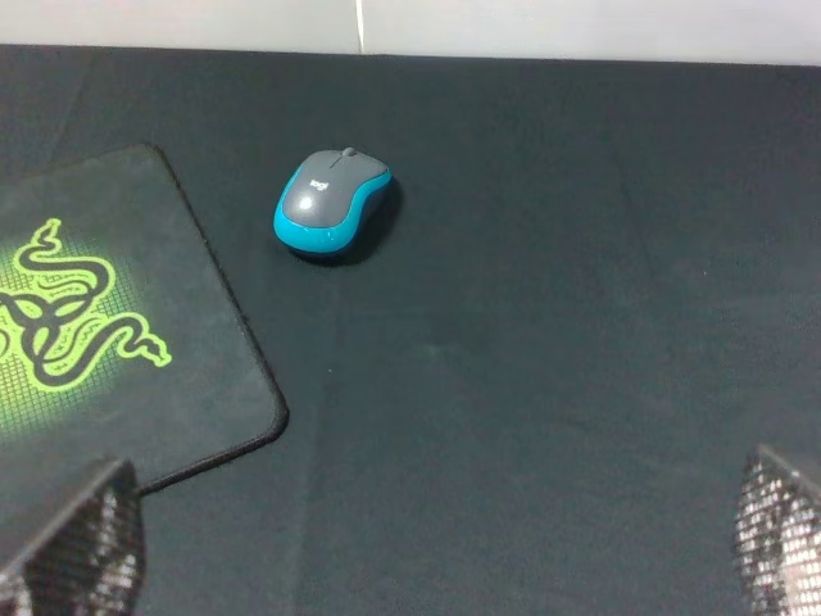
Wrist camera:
remaining stroke from fingertips to the mouse @ <335, 191>: 38 centimeters
the mouse @ <335, 191> lateral side vs the fingertips: left
